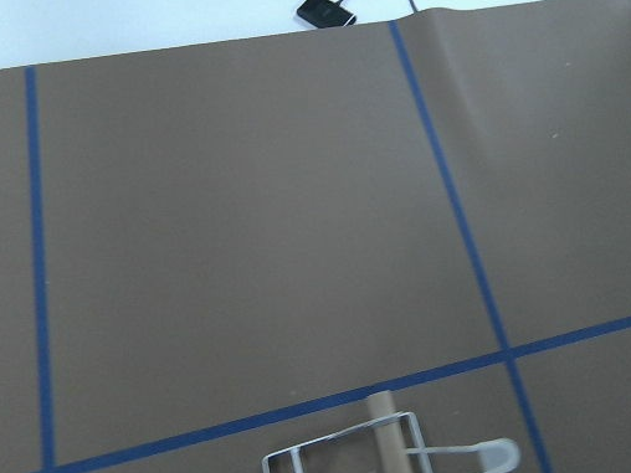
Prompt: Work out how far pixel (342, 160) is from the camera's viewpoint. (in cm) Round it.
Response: Roughly 60 cm

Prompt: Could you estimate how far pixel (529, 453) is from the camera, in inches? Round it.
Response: Roughly 20 in

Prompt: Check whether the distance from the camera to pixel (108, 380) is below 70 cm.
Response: Yes

